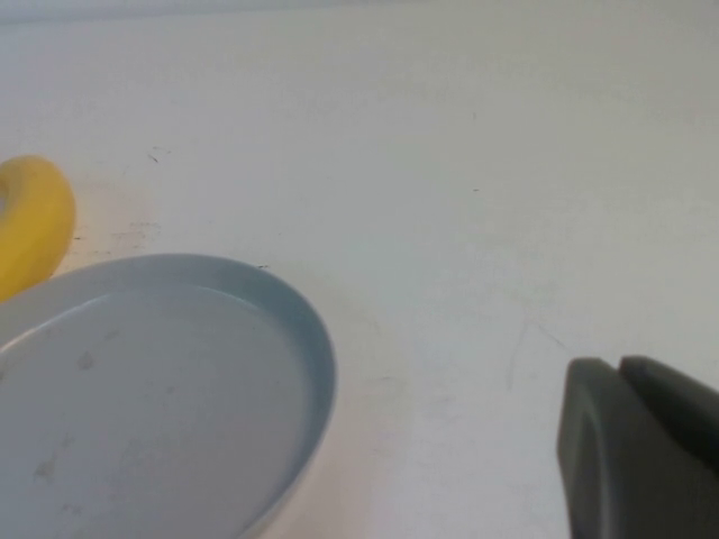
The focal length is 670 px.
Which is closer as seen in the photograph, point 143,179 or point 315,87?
point 143,179

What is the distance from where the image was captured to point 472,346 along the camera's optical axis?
312 mm

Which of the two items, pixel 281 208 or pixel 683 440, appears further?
pixel 281 208

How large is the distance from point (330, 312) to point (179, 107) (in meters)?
0.246

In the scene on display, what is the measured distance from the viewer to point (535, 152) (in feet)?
1.474

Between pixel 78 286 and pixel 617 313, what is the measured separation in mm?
260

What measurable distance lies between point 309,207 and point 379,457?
6.96 inches

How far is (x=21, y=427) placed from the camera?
0.274 meters

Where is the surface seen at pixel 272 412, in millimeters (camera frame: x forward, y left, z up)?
(277, 32, -56)

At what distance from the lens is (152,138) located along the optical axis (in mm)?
458

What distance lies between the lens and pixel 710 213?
396 millimetres

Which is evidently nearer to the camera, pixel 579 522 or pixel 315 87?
pixel 579 522

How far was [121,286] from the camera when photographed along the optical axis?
330 millimetres

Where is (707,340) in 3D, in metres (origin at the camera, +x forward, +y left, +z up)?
(0.316, -0.166, -0.030)

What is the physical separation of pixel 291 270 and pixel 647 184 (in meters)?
0.230

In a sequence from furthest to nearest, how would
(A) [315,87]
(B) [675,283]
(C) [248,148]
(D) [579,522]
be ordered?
1. (A) [315,87]
2. (C) [248,148]
3. (B) [675,283]
4. (D) [579,522]

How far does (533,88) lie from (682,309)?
253 mm

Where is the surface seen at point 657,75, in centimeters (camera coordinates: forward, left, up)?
(54.5, -24.6, 16.1)

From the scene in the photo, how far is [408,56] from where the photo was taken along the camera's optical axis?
570mm

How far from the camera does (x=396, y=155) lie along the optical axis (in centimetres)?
44.5

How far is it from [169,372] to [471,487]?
5.35 inches

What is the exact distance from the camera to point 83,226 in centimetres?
38.0

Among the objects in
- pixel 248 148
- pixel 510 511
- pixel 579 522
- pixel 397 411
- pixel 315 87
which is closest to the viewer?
pixel 579 522
